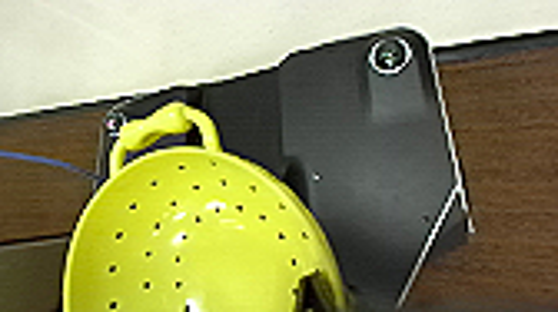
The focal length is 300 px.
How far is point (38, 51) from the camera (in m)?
1.055
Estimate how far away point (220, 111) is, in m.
0.579
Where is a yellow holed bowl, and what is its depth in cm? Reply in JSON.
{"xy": [197, 240], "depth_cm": 16.0}
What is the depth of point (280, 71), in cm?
49.2
